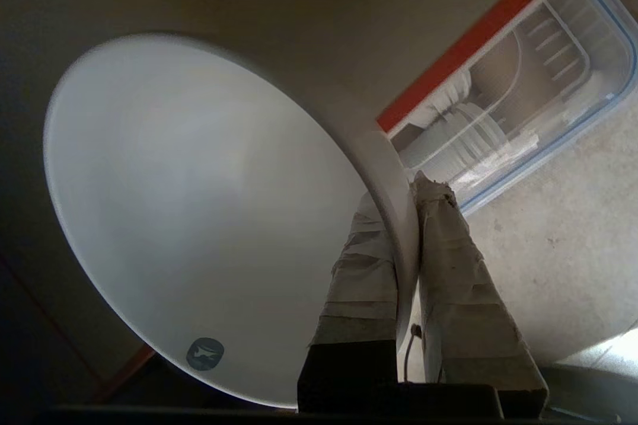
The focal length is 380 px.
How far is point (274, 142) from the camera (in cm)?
12.2
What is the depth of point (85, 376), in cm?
38.9
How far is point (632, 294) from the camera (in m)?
0.626
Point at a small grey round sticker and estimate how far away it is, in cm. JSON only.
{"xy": [206, 350], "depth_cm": 13.2}
